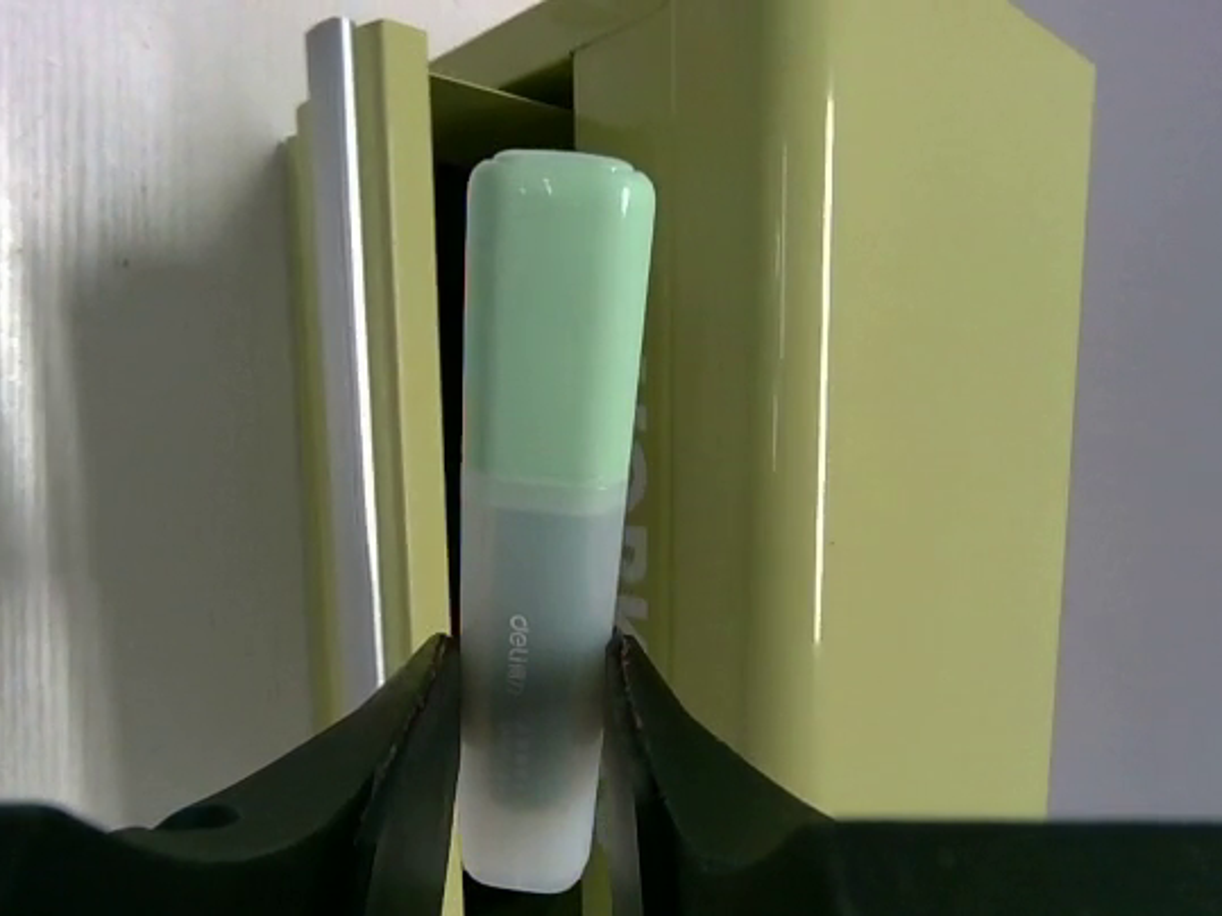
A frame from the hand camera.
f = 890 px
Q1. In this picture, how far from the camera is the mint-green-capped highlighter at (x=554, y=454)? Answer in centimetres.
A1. Estimated at 12.1 cm.

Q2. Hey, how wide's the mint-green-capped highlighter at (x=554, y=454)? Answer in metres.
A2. I'd put it at 0.023 m.

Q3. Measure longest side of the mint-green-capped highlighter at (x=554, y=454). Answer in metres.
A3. close to 0.112 m

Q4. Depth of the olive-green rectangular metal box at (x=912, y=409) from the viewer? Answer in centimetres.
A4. It's roughly 18.9 cm from the lens.

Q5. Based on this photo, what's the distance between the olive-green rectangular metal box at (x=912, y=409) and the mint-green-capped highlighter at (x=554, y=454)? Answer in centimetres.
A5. approx 10.3 cm

